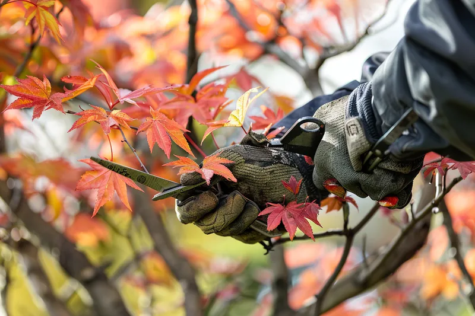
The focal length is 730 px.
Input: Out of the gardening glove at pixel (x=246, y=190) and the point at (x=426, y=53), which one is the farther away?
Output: The gardening glove at pixel (x=246, y=190).
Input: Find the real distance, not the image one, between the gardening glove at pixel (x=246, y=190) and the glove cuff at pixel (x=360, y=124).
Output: Approximately 13.1 cm.
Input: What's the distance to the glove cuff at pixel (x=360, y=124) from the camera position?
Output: Approximately 59.4 cm.
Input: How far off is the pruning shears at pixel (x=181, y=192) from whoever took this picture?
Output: Approximately 62.6 cm.
